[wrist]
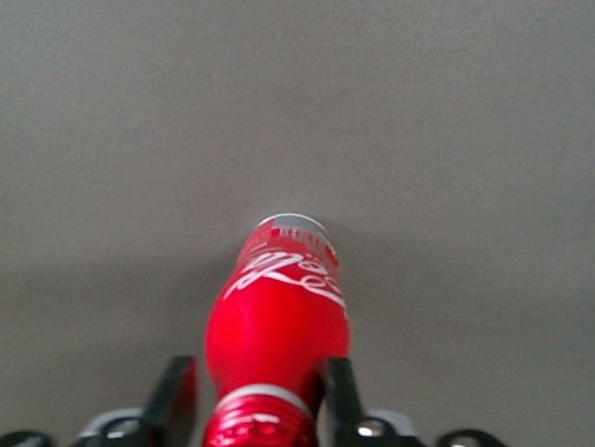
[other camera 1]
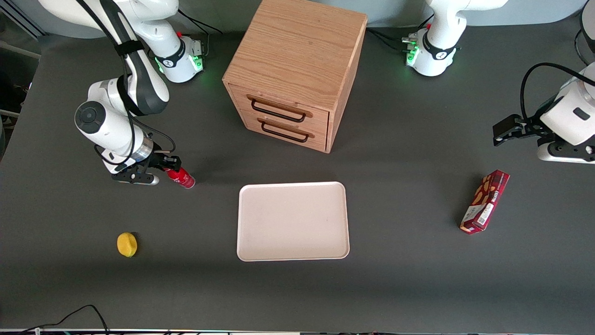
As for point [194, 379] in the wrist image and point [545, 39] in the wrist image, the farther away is point [545, 39] in the wrist image.
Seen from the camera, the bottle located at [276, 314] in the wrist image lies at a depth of 158 mm.
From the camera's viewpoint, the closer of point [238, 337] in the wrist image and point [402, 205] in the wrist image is point [238, 337] in the wrist image.
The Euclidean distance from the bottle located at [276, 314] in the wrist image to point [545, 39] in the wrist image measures 216 mm.
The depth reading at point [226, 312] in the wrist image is 166 mm.
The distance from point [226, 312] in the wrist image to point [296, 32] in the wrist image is 166 mm.
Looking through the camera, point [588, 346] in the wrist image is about 307 mm away.
